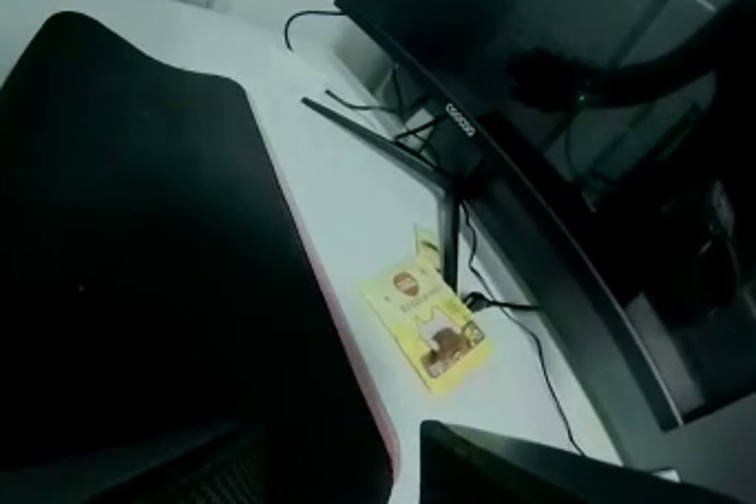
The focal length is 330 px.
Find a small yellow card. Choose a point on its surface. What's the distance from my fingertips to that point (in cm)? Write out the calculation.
Where the fingertips would meet: pixel (324, 423), depth ~ 10.7 cm
Small yellow card: pixel (423, 315), depth ~ 24.6 cm
Ahead = object depth - fingertip depth = 24.6 - 10.7 = 13.9 cm
Right of the fingertips ~ 6.6 cm
Down from the fingertips ~ -1.6 cm
Distance = sqrt(ahead**2 + right**2 + down**2) = sqrt(13.9**2 + 6.6**2 + (-1.6)**2) = 15.5 cm
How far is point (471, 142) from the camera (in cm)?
28.7
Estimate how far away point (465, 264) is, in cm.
34.5
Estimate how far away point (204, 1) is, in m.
0.470
